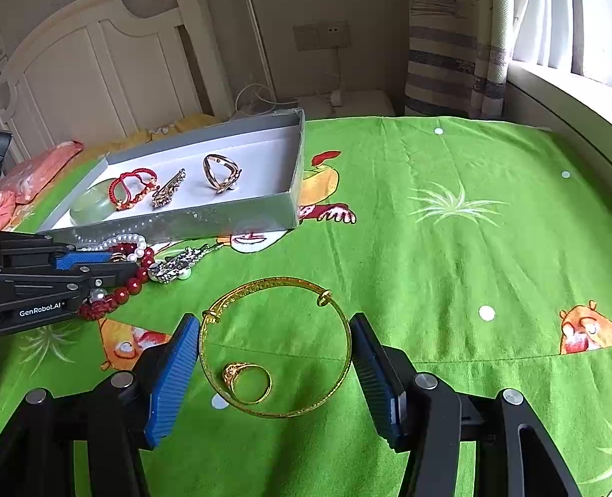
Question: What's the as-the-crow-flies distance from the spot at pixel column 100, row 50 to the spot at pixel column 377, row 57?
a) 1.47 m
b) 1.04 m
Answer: b) 1.04 m

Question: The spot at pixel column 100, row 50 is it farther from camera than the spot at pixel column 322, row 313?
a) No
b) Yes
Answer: b) Yes

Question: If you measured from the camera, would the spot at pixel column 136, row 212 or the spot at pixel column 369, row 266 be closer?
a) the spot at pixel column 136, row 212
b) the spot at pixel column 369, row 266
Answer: b) the spot at pixel column 369, row 266

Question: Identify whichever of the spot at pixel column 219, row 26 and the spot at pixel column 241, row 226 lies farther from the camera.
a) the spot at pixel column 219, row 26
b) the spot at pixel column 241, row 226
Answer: a) the spot at pixel column 219, row 26

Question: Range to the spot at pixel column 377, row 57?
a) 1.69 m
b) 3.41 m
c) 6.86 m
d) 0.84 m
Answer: d) 0.84 m

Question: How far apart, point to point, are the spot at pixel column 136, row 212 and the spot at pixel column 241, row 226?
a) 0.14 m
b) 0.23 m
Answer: a) 0.14 m

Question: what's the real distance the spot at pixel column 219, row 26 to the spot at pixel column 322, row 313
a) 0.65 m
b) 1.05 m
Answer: b) 1.05 m

